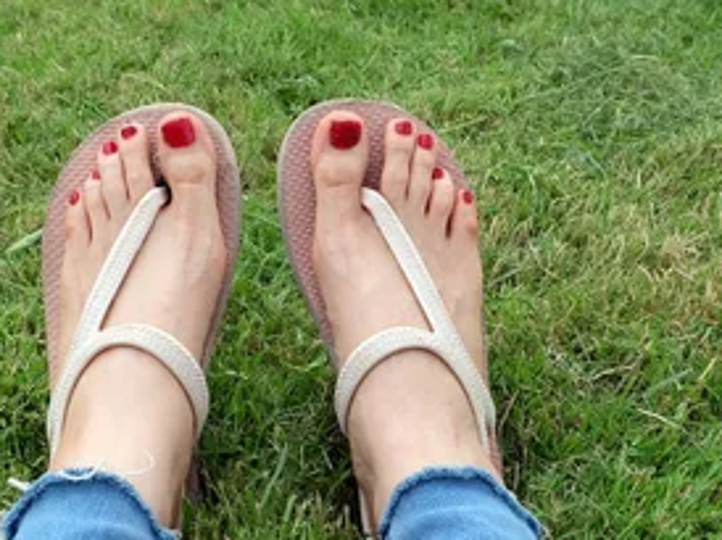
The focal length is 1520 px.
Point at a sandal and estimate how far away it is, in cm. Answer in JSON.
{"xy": [404, 254], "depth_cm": 73.2}
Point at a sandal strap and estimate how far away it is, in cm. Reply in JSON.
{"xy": [125, 335], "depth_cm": 65.8}
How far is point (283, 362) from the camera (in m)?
0.72
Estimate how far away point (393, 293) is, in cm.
70.7
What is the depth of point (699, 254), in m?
0.77
